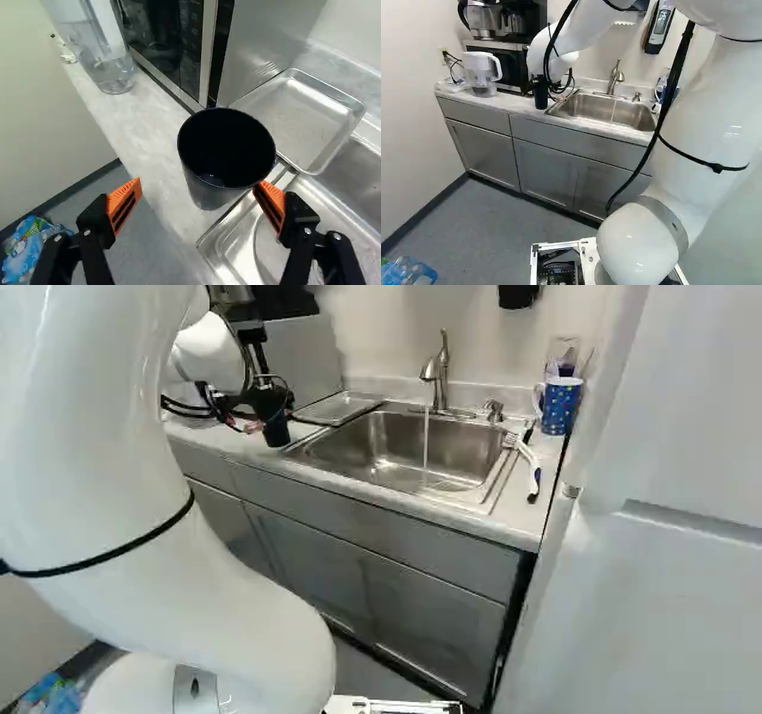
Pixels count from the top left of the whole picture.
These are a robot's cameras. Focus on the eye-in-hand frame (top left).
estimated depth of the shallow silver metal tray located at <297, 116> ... 369 mm
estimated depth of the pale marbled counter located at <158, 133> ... 350 mm
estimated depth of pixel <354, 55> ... 361 mm
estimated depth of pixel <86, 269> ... 81 mm
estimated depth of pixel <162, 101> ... 404 mm
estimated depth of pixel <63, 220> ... 949 mm
